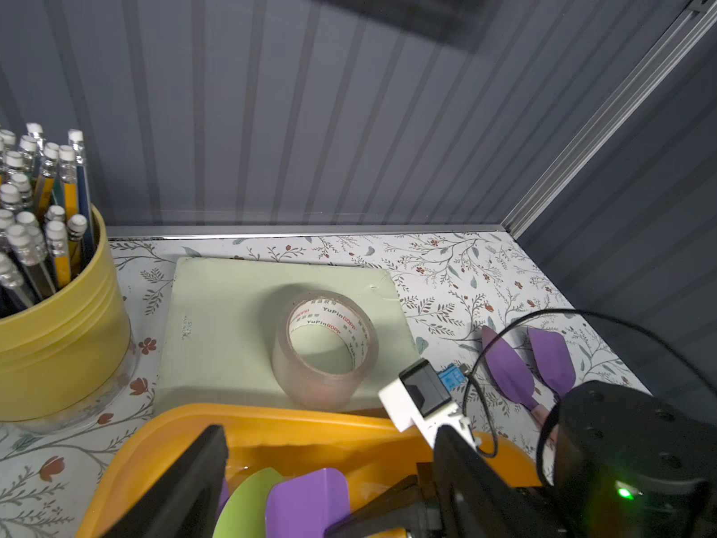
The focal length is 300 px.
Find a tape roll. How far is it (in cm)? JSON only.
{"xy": [321, 389], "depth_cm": 25.7}
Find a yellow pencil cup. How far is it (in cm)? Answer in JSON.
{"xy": [37, 368], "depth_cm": 17.8}
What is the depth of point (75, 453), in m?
0.242
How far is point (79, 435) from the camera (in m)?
0.250
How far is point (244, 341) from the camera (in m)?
0.300
